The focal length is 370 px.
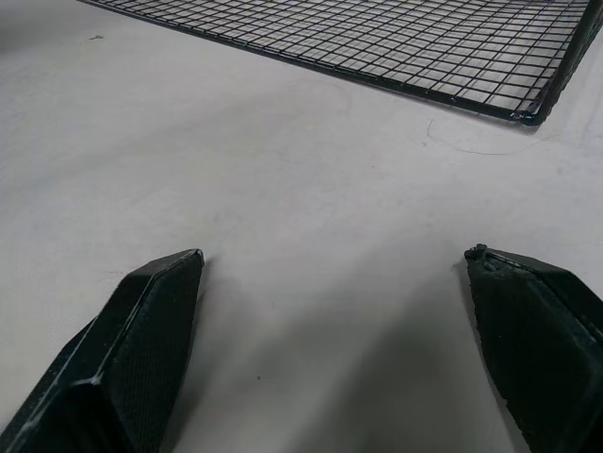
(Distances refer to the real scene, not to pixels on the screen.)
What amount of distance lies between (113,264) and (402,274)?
0.086 m

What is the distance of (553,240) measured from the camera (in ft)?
0.362

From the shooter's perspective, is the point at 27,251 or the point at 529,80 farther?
the point at 529,80

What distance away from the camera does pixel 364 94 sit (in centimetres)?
17.5

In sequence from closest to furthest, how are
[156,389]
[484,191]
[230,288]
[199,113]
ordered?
[156,389], [230,288], [484,191], [199,113]

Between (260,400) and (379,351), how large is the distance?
31 mm

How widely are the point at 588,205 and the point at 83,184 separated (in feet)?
0.574

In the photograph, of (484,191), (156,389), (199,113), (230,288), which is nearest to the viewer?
(156,389)

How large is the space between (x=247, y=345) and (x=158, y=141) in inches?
3.94

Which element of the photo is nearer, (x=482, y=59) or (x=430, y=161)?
(x=430, y=161)

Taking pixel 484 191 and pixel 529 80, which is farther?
pixel 529 80

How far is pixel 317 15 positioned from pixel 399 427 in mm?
261

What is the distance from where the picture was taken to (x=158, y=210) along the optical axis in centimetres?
12.6

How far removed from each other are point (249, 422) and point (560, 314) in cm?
6.5

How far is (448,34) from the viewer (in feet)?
0.724

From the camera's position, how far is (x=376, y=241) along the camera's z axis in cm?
11.4

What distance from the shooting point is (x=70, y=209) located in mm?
128

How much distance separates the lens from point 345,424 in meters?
0.081

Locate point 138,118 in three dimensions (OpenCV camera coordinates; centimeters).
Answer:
(-7.3, -4.9, 16.8)

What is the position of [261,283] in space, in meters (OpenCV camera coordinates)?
(-0.011, 0.016, 0.106)

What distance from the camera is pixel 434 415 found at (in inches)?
3.19

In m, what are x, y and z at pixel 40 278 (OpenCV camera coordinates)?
(-0.077, 0.016, 0.108)

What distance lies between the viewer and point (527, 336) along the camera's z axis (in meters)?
0.072
